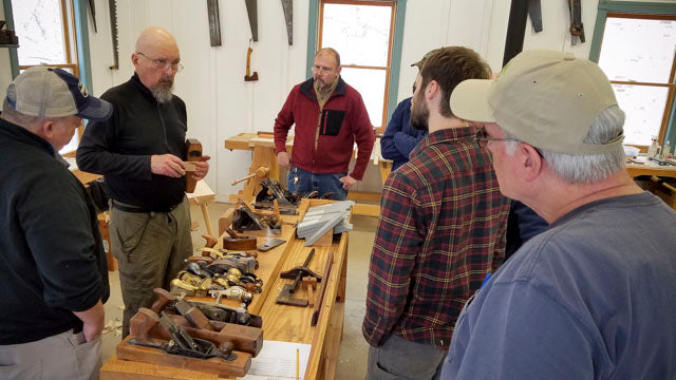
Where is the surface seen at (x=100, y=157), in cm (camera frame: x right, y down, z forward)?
(-115, -16, 214)

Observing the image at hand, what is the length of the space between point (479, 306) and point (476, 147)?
0.76 meters

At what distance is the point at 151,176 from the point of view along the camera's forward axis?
221 centimetres

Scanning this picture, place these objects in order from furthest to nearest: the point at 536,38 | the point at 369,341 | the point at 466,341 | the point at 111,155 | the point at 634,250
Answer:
1. the point at 536,38
2. the point at 111,155
3. the point at 369,341
4. the point at 466,341
5. the point at 634,250

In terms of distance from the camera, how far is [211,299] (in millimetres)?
1717

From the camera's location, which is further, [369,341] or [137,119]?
[137,119]

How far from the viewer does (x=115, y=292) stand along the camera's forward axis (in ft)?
11.3

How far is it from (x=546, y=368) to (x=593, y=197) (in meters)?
0.30

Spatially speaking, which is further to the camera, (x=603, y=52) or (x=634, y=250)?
(x=603, y=52)

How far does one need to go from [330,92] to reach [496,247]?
2.21 m

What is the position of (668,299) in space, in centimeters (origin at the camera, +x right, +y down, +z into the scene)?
(51, 17, 69)

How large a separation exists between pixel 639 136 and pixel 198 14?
543 centimetres

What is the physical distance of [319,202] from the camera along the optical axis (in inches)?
118

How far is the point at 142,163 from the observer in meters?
2.17

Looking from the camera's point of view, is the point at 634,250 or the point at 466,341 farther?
the point at 466,341

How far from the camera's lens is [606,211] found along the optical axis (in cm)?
73

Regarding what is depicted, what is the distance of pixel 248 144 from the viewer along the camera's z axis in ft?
15.9

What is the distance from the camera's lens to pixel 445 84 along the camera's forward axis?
1442 millimetres

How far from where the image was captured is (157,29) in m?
2.37

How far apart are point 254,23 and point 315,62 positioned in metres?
2.09

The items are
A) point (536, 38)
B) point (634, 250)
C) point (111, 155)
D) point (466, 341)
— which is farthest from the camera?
point (536, 38)

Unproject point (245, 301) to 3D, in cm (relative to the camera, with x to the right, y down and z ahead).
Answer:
(-36, 43, 171)

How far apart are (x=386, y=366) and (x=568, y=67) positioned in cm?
112
